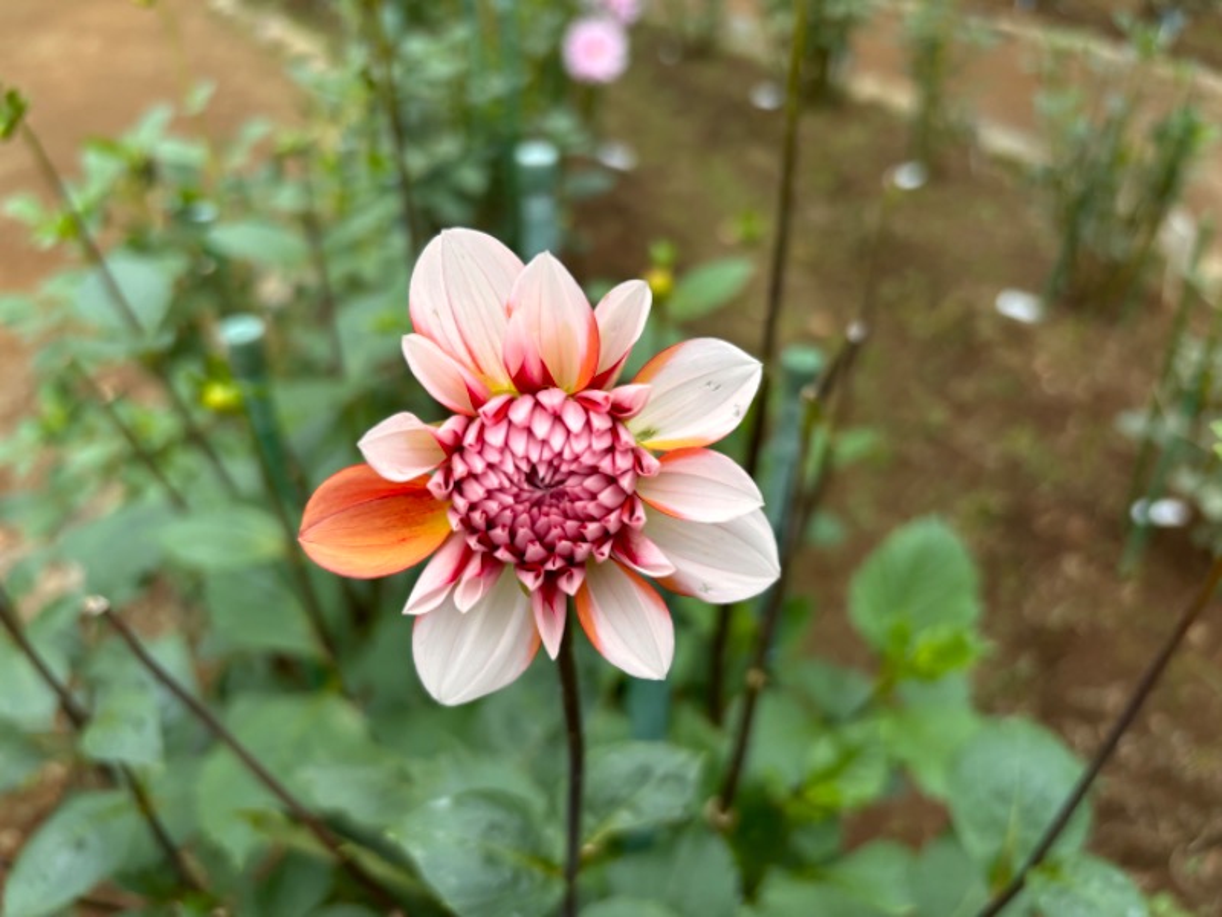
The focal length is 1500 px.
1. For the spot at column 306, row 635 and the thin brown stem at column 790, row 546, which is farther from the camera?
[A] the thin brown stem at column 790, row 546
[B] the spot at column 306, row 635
[B] the spot at column 306, row 635
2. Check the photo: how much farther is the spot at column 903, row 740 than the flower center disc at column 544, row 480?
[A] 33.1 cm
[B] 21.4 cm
[B] 21.4 cm
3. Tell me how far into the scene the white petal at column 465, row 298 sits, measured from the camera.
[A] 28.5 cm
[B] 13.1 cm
[A] 28.5 cm
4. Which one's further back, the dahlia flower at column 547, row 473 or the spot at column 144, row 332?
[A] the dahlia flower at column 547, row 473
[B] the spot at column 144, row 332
[B] the spot at column 144, row 332
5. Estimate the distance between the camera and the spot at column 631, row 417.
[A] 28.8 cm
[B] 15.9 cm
[A] 28.8 cm
